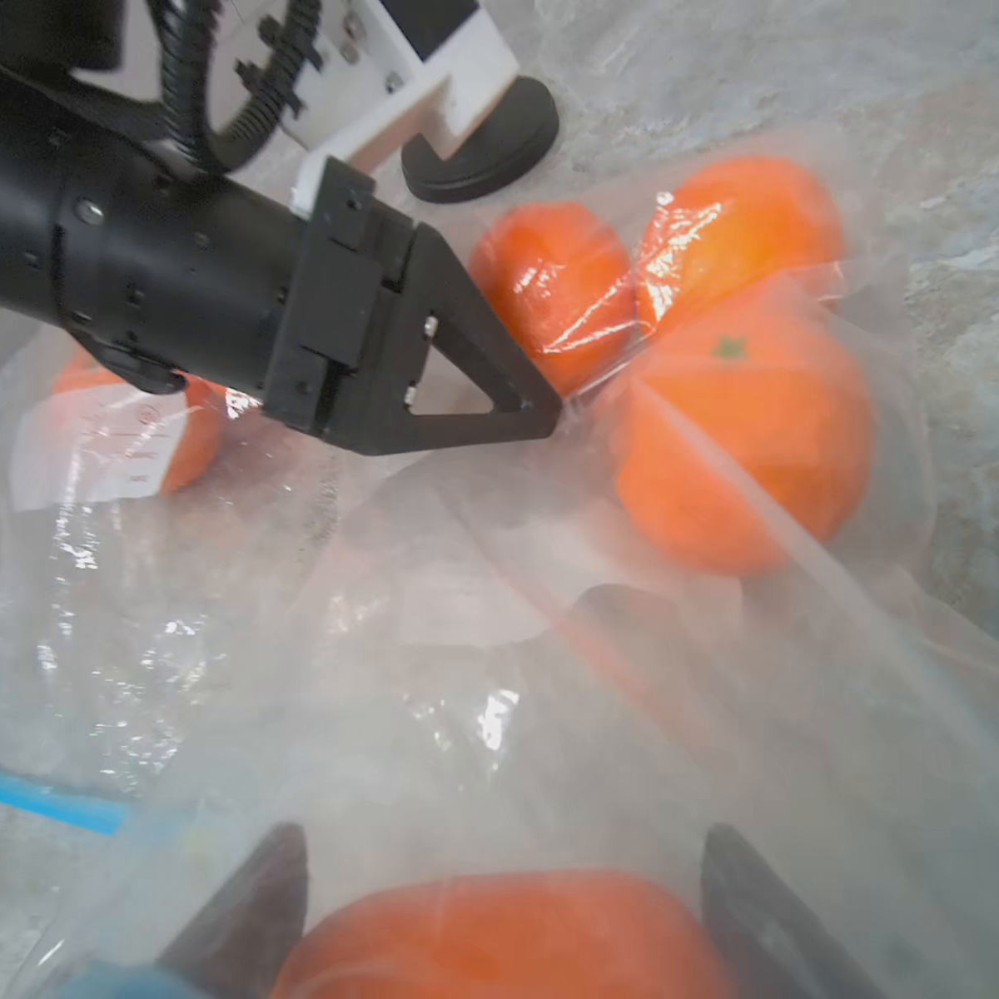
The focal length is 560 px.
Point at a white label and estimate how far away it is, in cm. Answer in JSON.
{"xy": [100, 439], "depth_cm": 27.2}
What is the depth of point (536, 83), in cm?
40.3
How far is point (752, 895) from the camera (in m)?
0.074
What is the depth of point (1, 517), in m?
0.379
